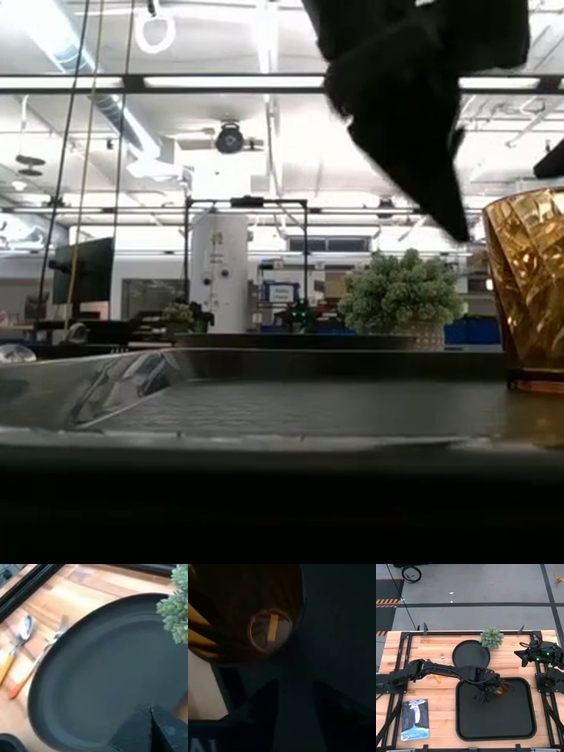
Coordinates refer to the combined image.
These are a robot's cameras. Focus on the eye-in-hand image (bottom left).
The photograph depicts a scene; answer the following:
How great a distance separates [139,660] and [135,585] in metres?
0.18

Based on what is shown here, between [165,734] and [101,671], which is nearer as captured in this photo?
[165,734]

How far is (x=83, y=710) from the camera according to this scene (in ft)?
1.34

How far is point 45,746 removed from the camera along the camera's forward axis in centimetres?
40.6

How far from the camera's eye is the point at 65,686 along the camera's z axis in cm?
45.7

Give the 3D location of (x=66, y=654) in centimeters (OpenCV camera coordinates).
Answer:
(-4.2, -0.6, 48.9)

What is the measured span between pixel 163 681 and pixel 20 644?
1.109 ft

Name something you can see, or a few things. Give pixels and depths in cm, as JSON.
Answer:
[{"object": "spoon", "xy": [10, 660], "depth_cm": 59.1}]

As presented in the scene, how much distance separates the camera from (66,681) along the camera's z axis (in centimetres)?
46.3

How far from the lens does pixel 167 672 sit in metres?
0.37

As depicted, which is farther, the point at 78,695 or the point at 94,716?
the point at 78,695

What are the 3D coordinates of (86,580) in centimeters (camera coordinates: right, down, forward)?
(-1.4, -16.1, 65.2)

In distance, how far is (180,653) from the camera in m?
0.38

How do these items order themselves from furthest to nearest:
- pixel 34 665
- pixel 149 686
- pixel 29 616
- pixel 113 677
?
pixel 29 616 → pixel 34 665 → pixel 113 677 → pixel 149 686

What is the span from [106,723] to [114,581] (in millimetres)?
313

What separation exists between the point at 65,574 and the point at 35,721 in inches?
16.47

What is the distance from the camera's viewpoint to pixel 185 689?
339 mm

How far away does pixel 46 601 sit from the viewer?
68.5 centimetres
